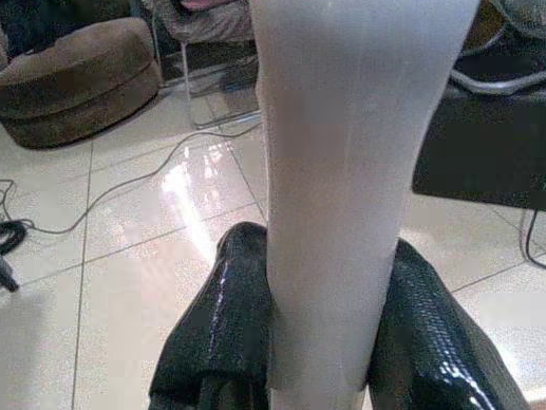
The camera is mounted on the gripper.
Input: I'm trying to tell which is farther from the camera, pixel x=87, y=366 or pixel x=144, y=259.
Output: Pixel x=144, y=259 is deeper.
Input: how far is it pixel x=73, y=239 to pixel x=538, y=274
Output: 1198 millimeters
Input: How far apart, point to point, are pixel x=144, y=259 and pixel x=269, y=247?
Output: My estimate is 1140 millimeters.
